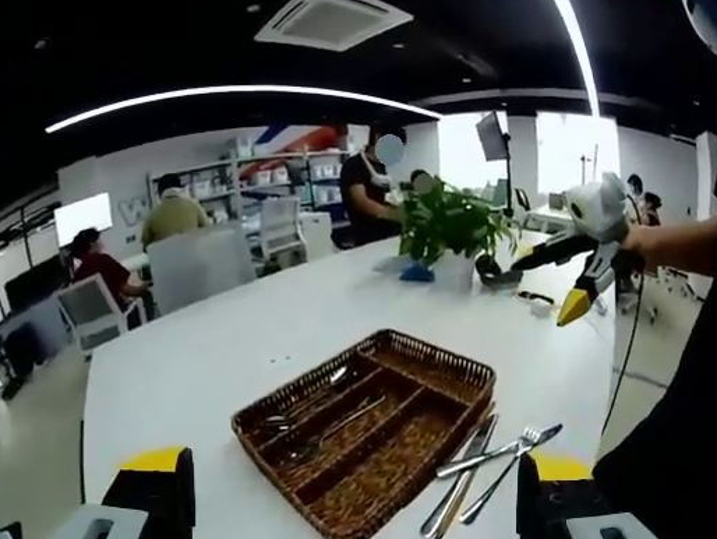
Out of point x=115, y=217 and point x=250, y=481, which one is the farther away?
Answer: Point x=115, y=217
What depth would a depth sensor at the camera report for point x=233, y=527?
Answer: Approximately 0.23 m
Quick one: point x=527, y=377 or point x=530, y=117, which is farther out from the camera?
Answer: Point x=530, y=117
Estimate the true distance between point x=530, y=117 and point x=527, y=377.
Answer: Approximately 5.57 m
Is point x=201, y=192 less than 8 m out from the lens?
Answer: Yes
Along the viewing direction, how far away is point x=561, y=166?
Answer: Approximately 4.00 m
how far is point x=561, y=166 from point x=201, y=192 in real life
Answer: Approximately 6.18 m
